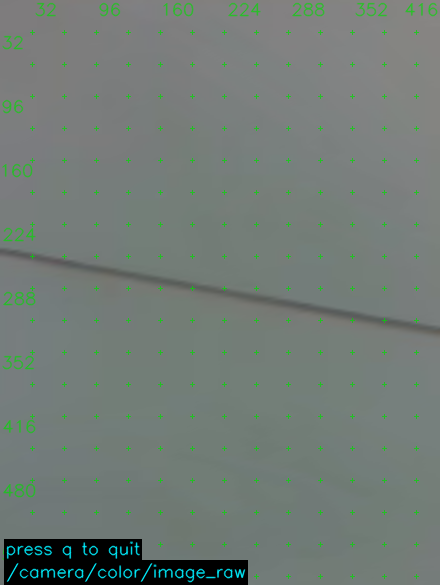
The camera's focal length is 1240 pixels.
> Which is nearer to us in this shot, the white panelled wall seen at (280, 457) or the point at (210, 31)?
the point at (210, 31)
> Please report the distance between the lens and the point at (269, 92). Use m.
0.407 m
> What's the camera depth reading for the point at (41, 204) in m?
0.479 m
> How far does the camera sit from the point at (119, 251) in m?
0.490 m
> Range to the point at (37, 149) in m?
0.455 m
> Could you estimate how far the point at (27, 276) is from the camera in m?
0.521 m
